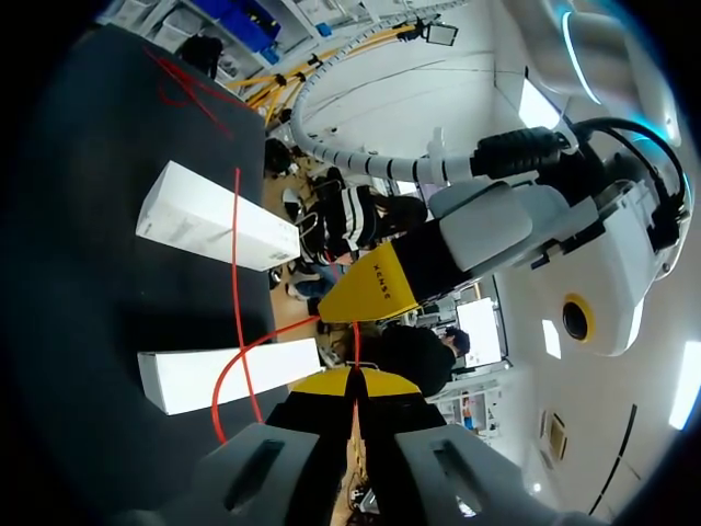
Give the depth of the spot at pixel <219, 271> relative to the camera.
roughly 14.1 in

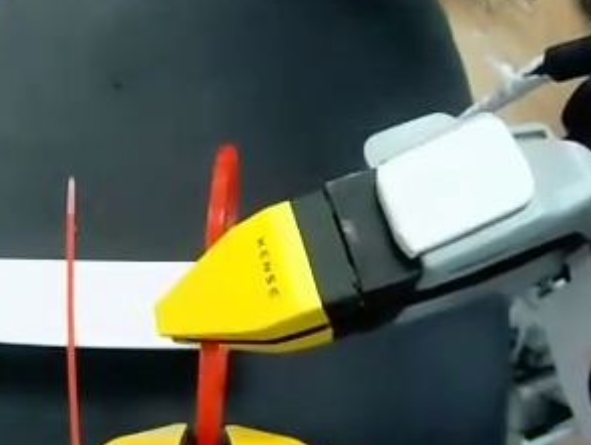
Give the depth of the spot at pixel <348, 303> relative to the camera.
roughly 3.5 in

